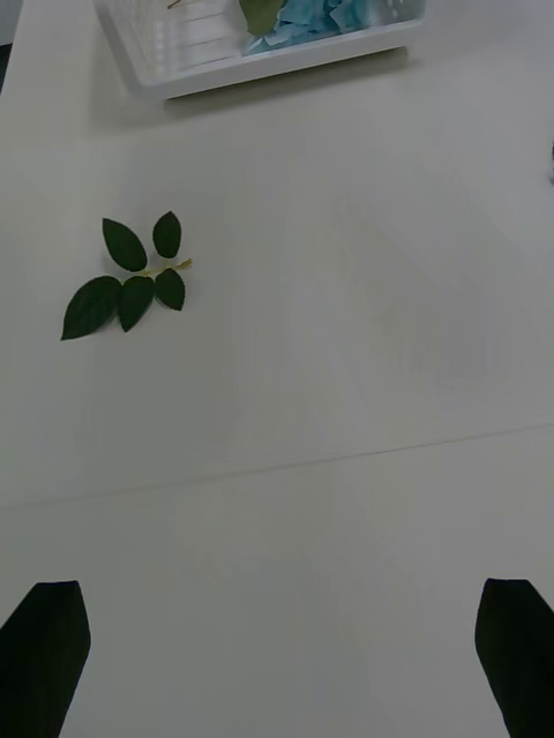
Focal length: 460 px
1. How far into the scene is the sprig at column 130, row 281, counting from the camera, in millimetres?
around 431mm
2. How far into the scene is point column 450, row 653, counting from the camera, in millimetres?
around 277mm
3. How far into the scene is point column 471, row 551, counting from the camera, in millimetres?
around 299mm
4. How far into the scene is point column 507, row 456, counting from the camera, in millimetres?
around 322mm
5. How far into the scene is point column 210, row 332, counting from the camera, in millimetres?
around 404mm
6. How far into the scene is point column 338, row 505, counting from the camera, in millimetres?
around 324mm
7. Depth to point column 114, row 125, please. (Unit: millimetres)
around 556mm
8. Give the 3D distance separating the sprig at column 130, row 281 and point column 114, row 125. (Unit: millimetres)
around 260mm
